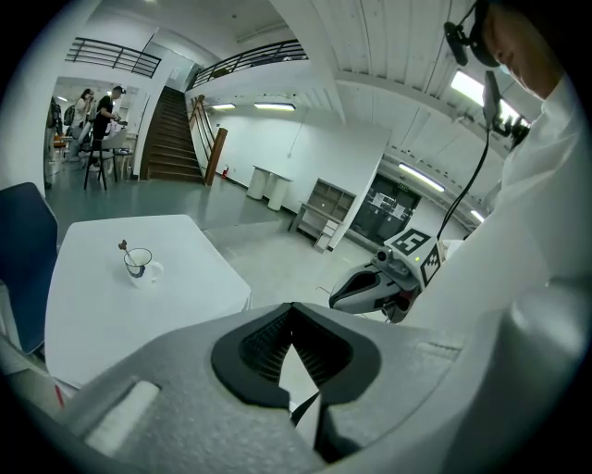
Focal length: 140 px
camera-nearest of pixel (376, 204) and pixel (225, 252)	pixel (225, 252)
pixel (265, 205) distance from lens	11 ft
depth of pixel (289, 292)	5 ft
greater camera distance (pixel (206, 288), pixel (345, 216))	pixel (345, 216)
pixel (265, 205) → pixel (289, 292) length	8 ft
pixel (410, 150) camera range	8 ft
